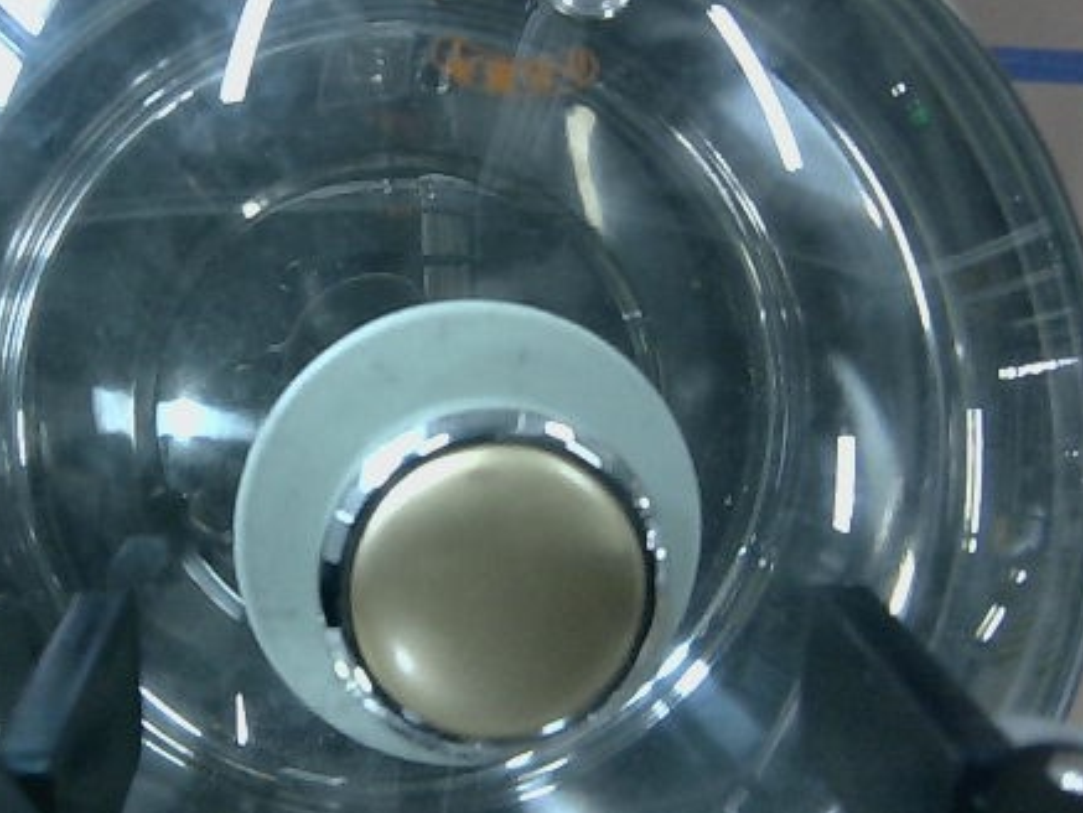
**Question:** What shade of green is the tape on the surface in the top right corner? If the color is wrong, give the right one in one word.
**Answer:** Blue

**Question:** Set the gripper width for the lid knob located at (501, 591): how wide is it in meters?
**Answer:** around 0.034m

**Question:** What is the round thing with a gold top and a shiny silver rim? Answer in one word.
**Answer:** Knob

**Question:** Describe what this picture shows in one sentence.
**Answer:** A clear glass lid with a round gold-topped knob on a pale base is seen from above, with dark gripper fingers at the lower left and right.

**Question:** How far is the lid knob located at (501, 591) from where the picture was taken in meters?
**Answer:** around 0.125m

